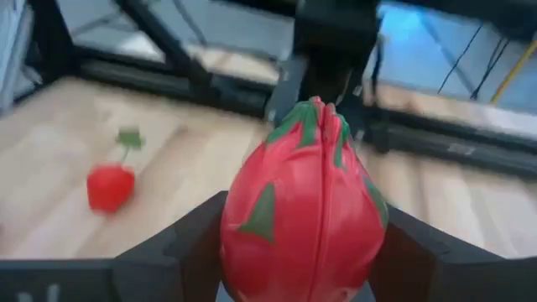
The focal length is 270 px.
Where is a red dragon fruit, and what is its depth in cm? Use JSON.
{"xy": [304, 217], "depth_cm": 6.6}
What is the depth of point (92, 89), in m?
0.38
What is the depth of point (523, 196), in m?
0.30
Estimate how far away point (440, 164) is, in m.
0.33
